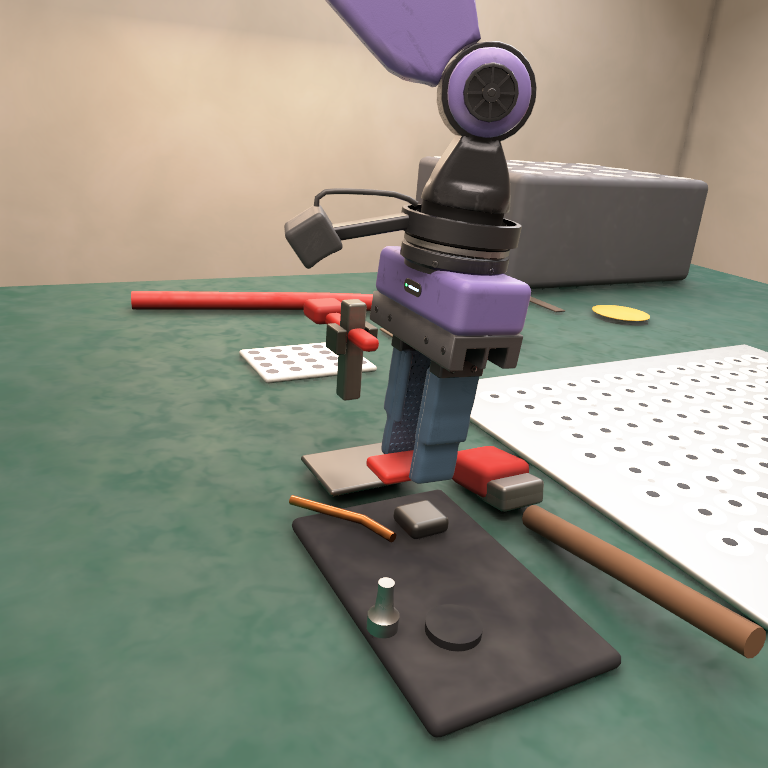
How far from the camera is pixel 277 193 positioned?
87.05 inches

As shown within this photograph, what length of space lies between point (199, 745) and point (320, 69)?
211.4 centimetres

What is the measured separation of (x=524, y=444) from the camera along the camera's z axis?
28.02 inches

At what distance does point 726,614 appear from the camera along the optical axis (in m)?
0.421

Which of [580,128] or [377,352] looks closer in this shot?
[377,352]

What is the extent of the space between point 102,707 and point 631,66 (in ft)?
9.530

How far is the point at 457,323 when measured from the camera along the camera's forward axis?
1.225 feet

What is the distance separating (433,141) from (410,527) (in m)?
2.101

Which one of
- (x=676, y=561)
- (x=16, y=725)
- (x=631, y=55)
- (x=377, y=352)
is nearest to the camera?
(x=16, y=725)

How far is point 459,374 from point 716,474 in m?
0.398

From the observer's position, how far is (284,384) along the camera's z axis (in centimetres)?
83.6

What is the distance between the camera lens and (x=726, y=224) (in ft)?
9.254

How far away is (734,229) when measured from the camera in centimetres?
279.2

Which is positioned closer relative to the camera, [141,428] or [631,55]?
[141,428]

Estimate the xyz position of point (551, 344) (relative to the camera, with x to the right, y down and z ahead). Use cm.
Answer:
(25.6, -6.0, 106.9)

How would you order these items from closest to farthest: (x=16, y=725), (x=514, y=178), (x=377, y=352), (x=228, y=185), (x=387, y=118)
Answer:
(x=16, y=725) < (x=377, y=352) < (x=514, y=178) < (x=228, y=185) < (x=387, y=118)

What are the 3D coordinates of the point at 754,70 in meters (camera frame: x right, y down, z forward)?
(1.403, -1.187, 2.649)

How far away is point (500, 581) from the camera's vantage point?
0.492 metres

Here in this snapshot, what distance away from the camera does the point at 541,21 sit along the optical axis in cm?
243.0

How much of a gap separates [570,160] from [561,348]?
189.4 cm

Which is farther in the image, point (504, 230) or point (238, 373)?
point (238, 373)

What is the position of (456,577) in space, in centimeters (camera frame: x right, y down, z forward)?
(5.1, 13.6, 49.2)

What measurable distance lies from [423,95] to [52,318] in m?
1.691
